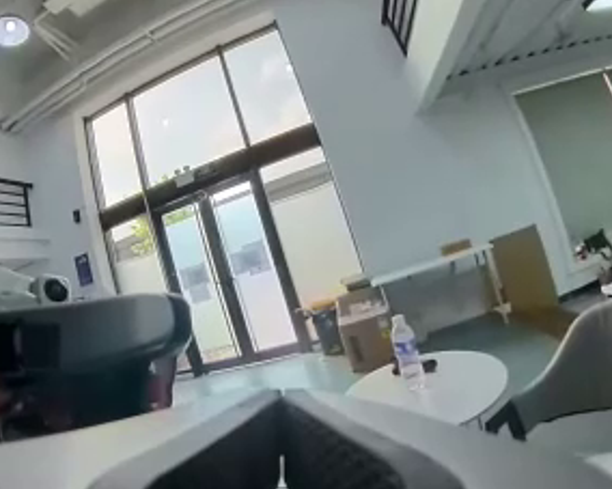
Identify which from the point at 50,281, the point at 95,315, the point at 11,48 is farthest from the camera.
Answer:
the point at 11,48

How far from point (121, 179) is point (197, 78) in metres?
1.853

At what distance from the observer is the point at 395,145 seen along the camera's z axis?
3.504 m

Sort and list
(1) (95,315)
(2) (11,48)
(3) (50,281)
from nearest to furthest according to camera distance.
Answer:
(1) (95,315)
(3) (50,281)
(2) (11,48)

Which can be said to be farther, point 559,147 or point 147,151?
point 147,151

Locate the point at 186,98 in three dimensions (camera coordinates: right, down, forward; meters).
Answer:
(-1.676, -2.079, 4.165)

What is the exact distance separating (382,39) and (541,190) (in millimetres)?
2579

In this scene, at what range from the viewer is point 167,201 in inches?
164.05

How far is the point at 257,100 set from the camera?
13.150ft

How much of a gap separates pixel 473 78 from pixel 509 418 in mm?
3893

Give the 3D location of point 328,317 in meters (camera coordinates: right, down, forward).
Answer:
(0.250, 0.798, 3.511)

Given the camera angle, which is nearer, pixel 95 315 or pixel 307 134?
pixel 95 315

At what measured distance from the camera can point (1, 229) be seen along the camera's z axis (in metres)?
3.510

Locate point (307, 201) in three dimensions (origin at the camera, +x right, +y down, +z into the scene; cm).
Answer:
(1.7, -51.8, 389.7)

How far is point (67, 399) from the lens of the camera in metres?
0.124

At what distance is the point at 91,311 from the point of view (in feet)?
0.401

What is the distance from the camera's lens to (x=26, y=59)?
139.39 inches

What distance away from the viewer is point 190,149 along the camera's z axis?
13.593 ft

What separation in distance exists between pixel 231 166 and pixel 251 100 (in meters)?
0.943

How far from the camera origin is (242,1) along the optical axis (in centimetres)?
359.6

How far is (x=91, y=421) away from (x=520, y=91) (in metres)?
4.652

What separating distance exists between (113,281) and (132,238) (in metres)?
0.715

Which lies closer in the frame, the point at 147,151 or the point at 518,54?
the point at 518,54
